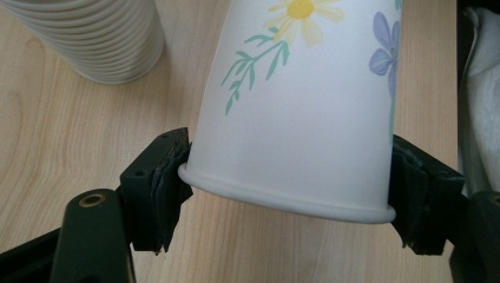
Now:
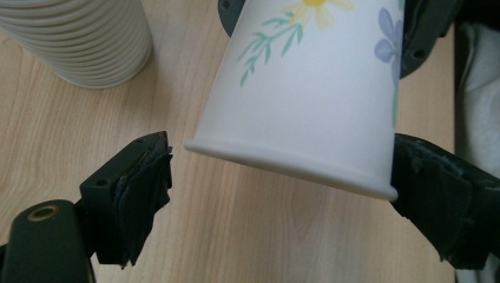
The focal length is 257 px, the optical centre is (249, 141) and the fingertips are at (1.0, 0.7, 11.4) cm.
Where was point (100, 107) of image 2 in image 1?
[119, 101]
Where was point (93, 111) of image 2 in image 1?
[112, 105]
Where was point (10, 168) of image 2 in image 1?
[40, 159]
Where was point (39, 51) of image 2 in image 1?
[64, 49]
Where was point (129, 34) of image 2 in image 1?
[144, 32]
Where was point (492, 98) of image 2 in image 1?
[495, 82]
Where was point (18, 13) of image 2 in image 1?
[42, 15]
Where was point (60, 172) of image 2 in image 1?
[85, 163]
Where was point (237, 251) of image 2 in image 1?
[251, 233]
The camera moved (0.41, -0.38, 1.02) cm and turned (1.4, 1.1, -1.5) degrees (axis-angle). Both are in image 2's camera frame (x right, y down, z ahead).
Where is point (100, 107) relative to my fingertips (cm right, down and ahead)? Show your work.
Same point in image 1: (119, 101)
Lens distortion: small
With the camera's turn undone = (119, 101) rotated by (-1.4, -1.1, 1.5) degrees = (114, 104)
Disparity in x = 114 − 100 = 14 px
Pixels from centre = 114 − 249 = -135 px
Depth = (focal length × move right − pixels from centre × move ahead) / disparity = (257 × 0.41 − (-135) × 1.02) / 14 = (105.37 − (-137.7)) / 14 = 243.07 / 14 = 17.4 cm
Right of the camera = (x − centre x) × depth / focal length = (100 − 249) × 17.4 / 257 = -10.1 cm
Down from the camera = (y − centre y) × depth / focal length = (107 − 141) × 17.4 / 257 = -2.3 cm
Offset = (right, down, depth) − fingertips = (-10.1, -2.3, 17.4) − (1.0, 0.7, 11.4) = (-11.1, -3.0, 6.0) cm
Between the fingers? no
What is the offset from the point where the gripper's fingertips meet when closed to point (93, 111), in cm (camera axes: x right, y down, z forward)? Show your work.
Same point in image 1: (112, 105)
Lens distortion: small
With the camera's turn undone = (112, 105) rotated by (-1.4, -1.1, 1.5) degrees = (107, 107)
Disparity in x = 107 − 93 = 14 px
Pixels from centre = 107 − 249 = -142 px
Depth = (focal length × move right − pixels from centre × move ahead) / disparity = (257 × 0.41 − (-142) × 1.02) / 14 = (105.37 − (-144.84)) / 14 = 250.21 / 14 = 17.9 cm
Right of the camera = (x − centre x) × depth / focal length = (93 − 249) × 17.9 / 257 = -10.9 cm
Down from the camera = (y − centre y) × depth / focal length = (111 − 141) × 17.9 / 257 = -2.1 cm
Offset = (right, down, depth) − fingertips = (-10.9, -2.1, 17.9) − (1.0, 0.7, 11.4) = (-11.9, -2.8, 6.5) cm
Between the fingers? no
